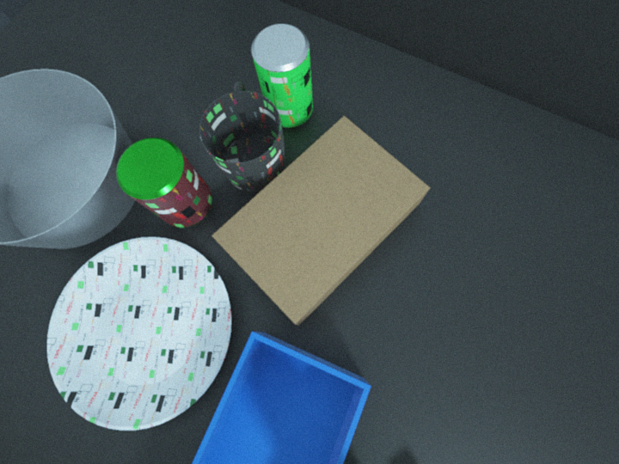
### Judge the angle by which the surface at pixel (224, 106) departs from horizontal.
roughly 88°

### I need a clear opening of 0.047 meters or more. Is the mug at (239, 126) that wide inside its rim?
yes

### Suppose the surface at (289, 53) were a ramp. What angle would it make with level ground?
roughly 0°

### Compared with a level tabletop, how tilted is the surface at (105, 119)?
roughly 80°

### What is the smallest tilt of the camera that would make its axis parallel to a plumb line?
roughly 16°

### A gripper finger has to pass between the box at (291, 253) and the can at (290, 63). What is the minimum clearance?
roughly 0.055 meters

